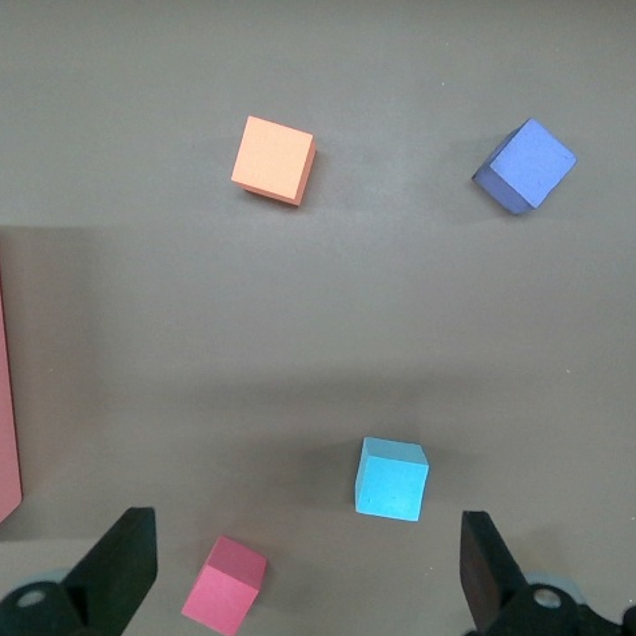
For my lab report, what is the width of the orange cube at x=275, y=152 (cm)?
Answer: 6.3 centimetres.
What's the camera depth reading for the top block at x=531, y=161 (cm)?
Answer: 46.2 centimetres.
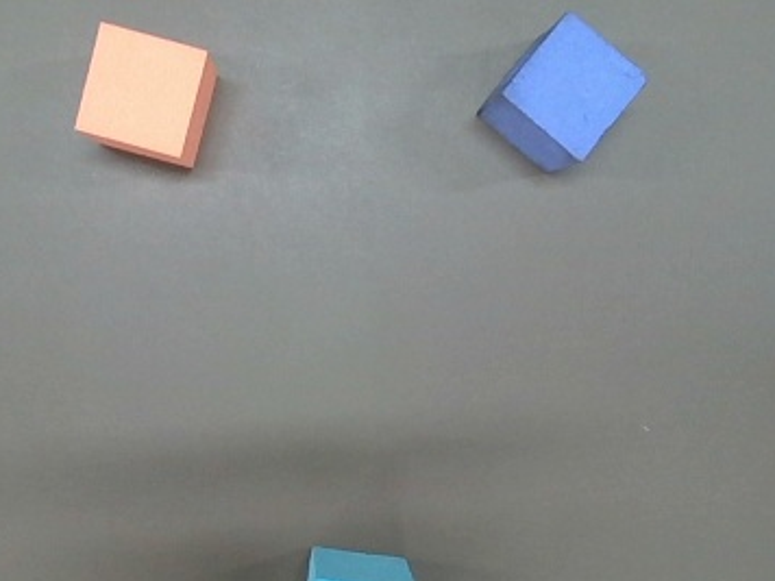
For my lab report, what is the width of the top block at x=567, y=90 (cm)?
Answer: 7.5 centimetres.
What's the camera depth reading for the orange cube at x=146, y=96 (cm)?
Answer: 44.9 centimetres.
